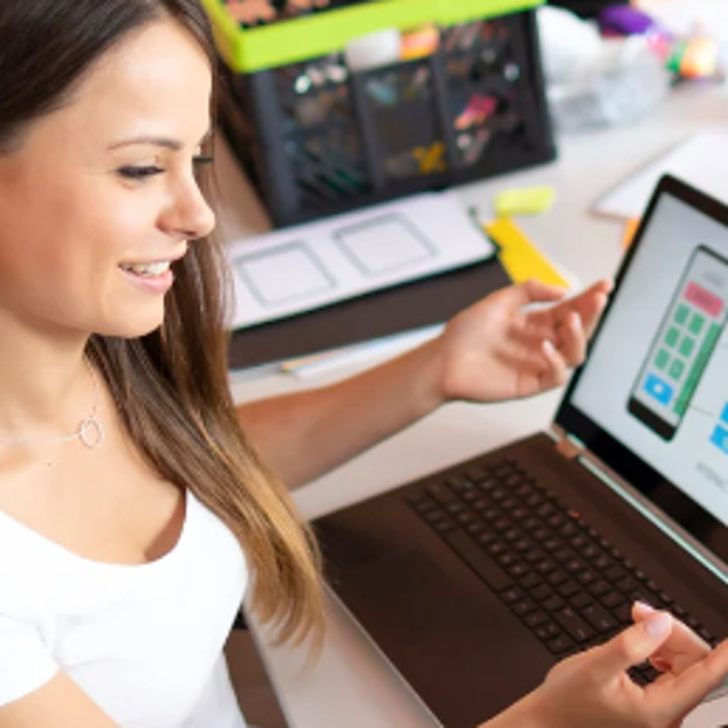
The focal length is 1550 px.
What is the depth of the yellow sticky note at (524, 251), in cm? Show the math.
Opposite edges: (496, 216), (565, 290)
True size ~ 11.7 cm
Apparent size = sqrt((565 - 496)**2 + (290 - 216)**2) = 101 px
Distance from the camera = focal length * true size / apparent size = 1550 * 11.7 / 101 = 179.6 cm
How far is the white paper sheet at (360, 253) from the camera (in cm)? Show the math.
Opposite edges: (231, 290), (480, 226)
True size ~ 30.7 cm
Apparent size = sqrt((480 - 231)**2 + (290 - 226)**2) = 257 px
Distance from the camera = focal length * true size / apparent size = 1550 * 30.7 / 257 = 185.2 cm
